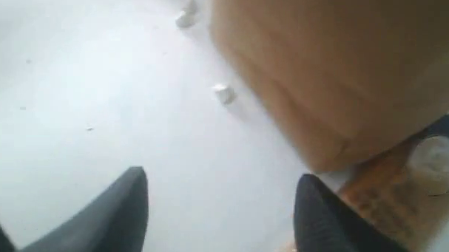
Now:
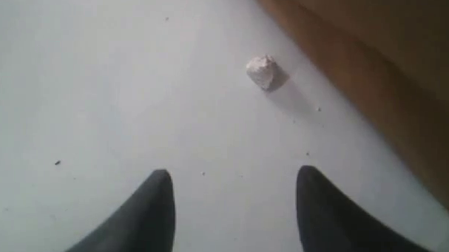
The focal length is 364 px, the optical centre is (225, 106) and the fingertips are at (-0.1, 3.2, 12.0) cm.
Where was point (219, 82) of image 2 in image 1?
[197, 96]
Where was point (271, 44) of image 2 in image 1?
[227, 78]
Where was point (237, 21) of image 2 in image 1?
[208, 62]
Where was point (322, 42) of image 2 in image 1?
[256, 78]
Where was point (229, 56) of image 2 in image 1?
[203, 82]
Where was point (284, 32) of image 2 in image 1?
[236, 72]
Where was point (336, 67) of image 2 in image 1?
[262, 92]
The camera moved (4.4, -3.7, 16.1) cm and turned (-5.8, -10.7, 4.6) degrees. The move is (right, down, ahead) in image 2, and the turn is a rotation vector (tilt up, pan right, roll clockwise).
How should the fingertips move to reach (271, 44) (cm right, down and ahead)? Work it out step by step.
Match in image 1: (227, 78)
Lens distortion: small
Without the rotation = (227, 78) rotated by (5.8, 10.7, -4.6) degrees = (292, 37)
Disparity in x = 292 - 271 = 21 px
Pixels from centre = 292 - 225 = 67 px
Depth = (focal length * move right - pixels from centre * move ahead) / disparity = (364 * 4.4 - 67 * 16.1) / 21 = (1601.6 - 1078.7) / 21 = 522.9 / 21 = 24.9 cm
Right of the camera = (x - centre x) * depth / focal length = (271 - 225) * 24.9 / 364 = 3.1 cm
Down from the camera = (y - centre y) * depth / focal length = (44 - 106) * 24.9 / 364 = -4.2 cm
From the fingertips = (right, down, depth) - fingertips = (3.1, -4.2, 24.9) - (-0.1, 3.2, 12.0) = (3.2, -7.4, 12.9) cm
Between the fingers? no
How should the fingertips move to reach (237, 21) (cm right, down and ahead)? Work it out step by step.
Match in image 1: (208, 62)
Lens distortion: small
Without the rotation = (208, 62) rotated by (5.8, 10.7, -4.6) degrees = (272, 22)
Disparity in x = 272 - 237 = 35 px
Pixels from centre = 272 - 225 = 47 px
Depth = (focal length * move right - pixels from centre * move ahead) / disparity = (364 * 4.4 - 47 * 16.1) / 35 = (1601.6 - 756.7) / 35 = 844.9 / 35 = 24.1 cm
Right of the camera = (x - centre x) * depth / focal length = (237 - 225) * 24.1 / 364 = 0.8 cm
Down from the camera = (y - centre y) * depth / focal length = (21 - 106) * 24.1 / 364 = -5.6 cm
From the fingertips = (right, down, depth) - fingertips = (0.8, -5.6, 24.1) - (-0.1, 3.2, 12.0) = (0.9, -8.8, 12.1) cm
Between the fingers? no
